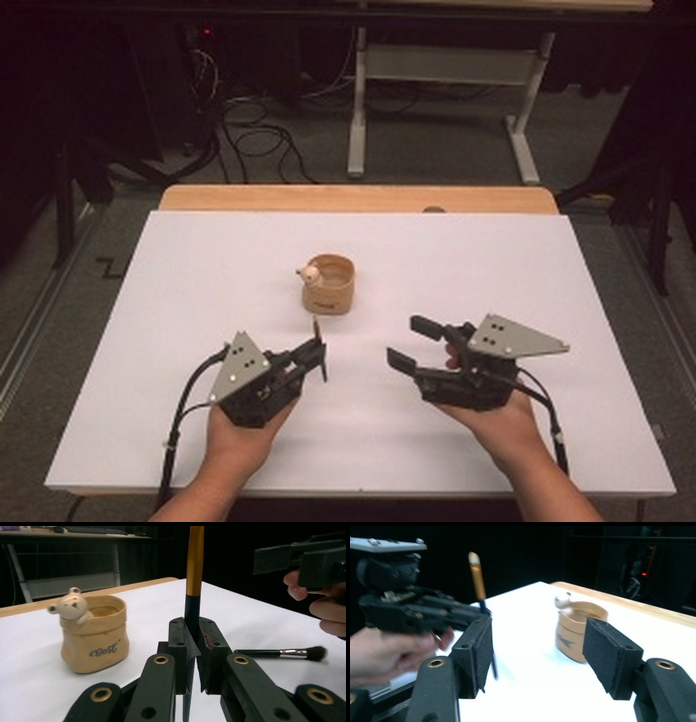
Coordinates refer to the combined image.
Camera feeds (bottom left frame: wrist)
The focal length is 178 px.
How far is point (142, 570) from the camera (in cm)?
223.4
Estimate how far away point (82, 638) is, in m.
0.19
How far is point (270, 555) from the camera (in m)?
0.18
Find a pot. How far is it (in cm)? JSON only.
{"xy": [95, 634], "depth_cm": 19.7}
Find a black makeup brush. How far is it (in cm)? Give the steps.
Position in the image: (285, 653)
Edge pixels: (243, 653), (326, 653)
Size in pixels = 326 - 243 = 83 px
Physical size ≈ 13.0 cm
Depth = focal length · physical size / size in pixels = 178 · 13.0 / 83 = 27.9 cm
